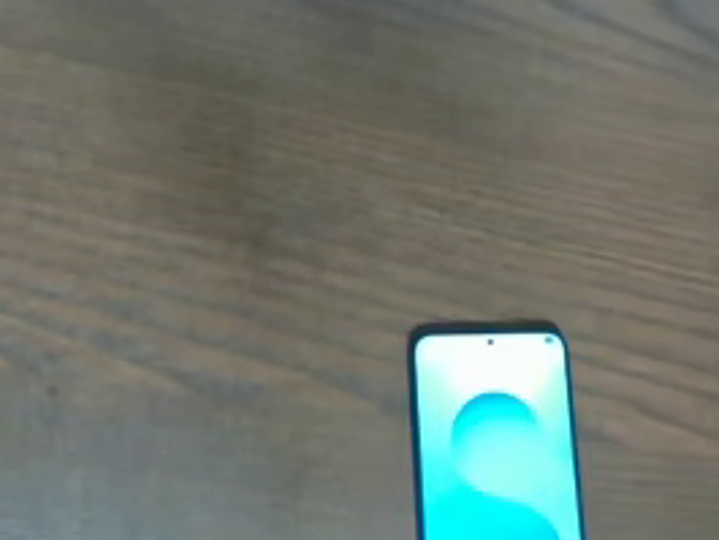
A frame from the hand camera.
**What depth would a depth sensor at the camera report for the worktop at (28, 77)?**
39.5 centimeters.

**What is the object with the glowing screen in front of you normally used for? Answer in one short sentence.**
It is used for making calls, sending messages and running apps.

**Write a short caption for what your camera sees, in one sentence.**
A smartphone with its screen on lies on a brown wood-grain surface.

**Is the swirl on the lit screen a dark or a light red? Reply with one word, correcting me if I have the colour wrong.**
Turquoise

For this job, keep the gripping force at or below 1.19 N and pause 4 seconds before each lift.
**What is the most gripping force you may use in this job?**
1.19 N

